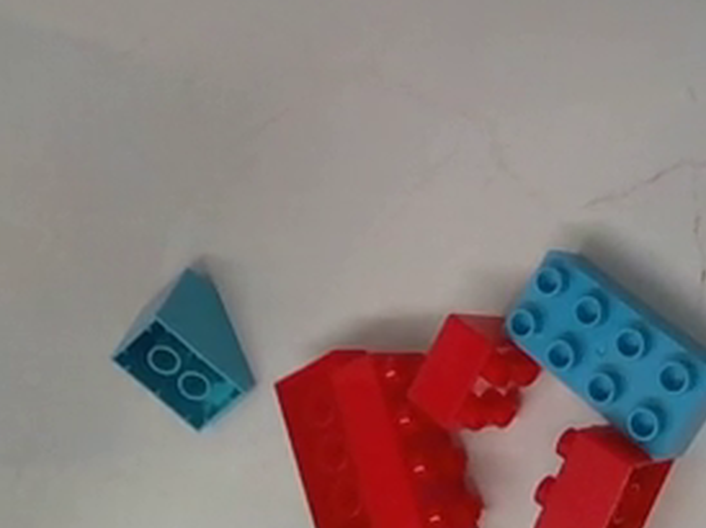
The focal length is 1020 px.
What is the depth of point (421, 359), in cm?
34.7
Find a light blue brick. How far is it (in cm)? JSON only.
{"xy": [619, 351], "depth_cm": 29.3}
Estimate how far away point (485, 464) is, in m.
0.338
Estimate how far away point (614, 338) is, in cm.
29.5
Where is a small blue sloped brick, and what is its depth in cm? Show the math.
Position in the image: (184, 351)
Edge pixels: (152, 311), (247, 391)
Span in pixels = sqrt((247 - 152)^2 + (391 - 311)^2) = 124 px
Real span: about 4.9 cm
Distance = focal length * real span / span in pixels = 1020 * 4.9 / 124 = 40.3 cm
